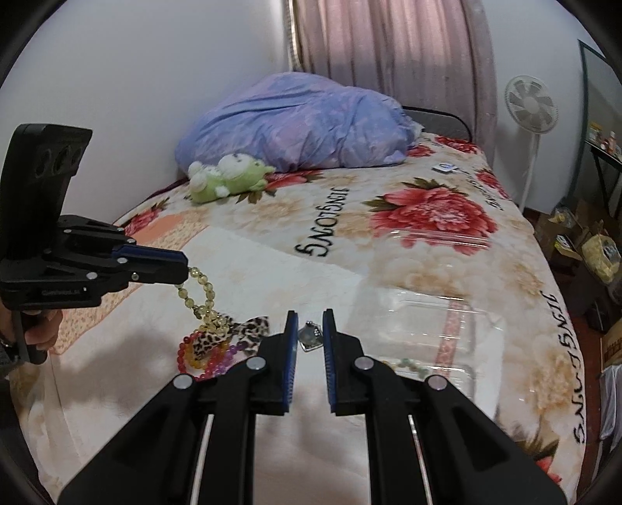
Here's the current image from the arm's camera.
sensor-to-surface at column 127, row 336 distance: 26.4 cm.
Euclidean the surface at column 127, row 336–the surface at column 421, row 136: 145.6 cm.
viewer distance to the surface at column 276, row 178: 67.2 cm.
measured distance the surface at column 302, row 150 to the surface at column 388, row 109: 33.3 cm.
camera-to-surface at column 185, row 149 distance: 67.8 cm.
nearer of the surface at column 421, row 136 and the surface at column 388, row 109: The surface at column 388, row 109.
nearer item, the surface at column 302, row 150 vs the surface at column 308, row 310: The surface at column 308, row 310.
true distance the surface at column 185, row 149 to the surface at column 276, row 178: 36.2 cm.
